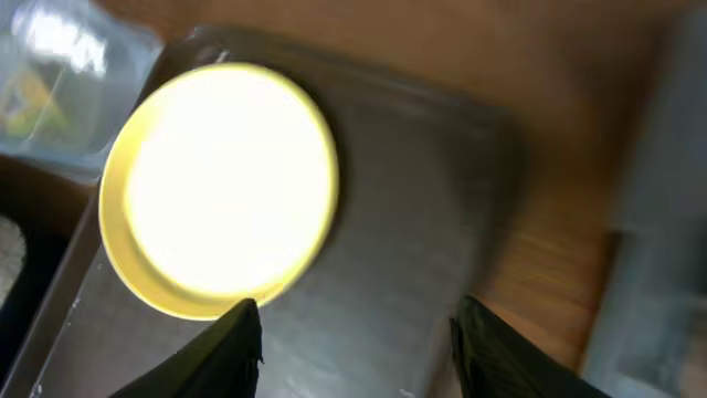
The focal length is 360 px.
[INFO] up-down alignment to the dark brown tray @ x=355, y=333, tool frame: down: 4.5 in
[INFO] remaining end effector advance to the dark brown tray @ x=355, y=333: 4.4 in
